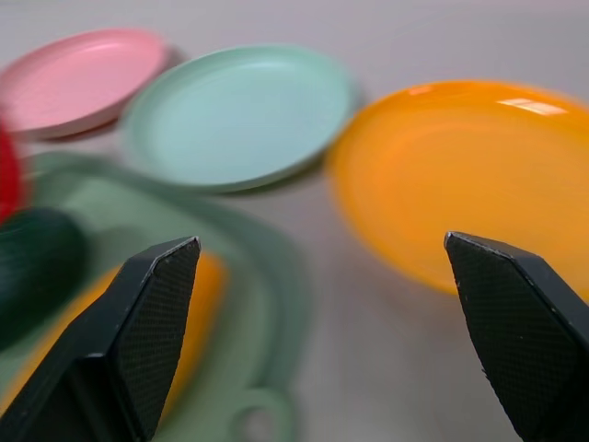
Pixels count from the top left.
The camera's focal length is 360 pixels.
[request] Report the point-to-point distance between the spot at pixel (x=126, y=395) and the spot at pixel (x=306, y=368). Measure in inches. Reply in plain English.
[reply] Straight-line distance, the spot at pixel (x=126, y=395) to the spot at pixel (x=306, y=368): 4.6 inches.
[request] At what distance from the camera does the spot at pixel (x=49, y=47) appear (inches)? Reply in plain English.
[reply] The range from the camera to the spot at pixel (x=49, y=47) is 16.7 inches.
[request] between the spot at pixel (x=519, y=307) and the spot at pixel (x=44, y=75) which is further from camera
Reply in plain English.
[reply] Given the spot at pixel (x=519, y=307) and the spot at pixel (x=44, y=75), the farther one from the lens is the spot at pixel (x=44, y=75).
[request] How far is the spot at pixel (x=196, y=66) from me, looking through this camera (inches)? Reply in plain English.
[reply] As far as I can tell, the spot at pixel (x=196, y=66) is 13.7 inches from the camera.
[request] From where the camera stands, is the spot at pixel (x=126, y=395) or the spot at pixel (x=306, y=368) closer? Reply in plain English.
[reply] Comparing the spot at pixel (x=126, y=395) with the spot at pixel (x=306, y=368), the nearer to the camera is the spot at pixel (x=126, y=395).
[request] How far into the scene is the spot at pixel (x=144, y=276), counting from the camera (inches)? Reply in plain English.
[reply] The camera sees the spot at pixel (x=144, y=276) at a depth of 2.8 inches.
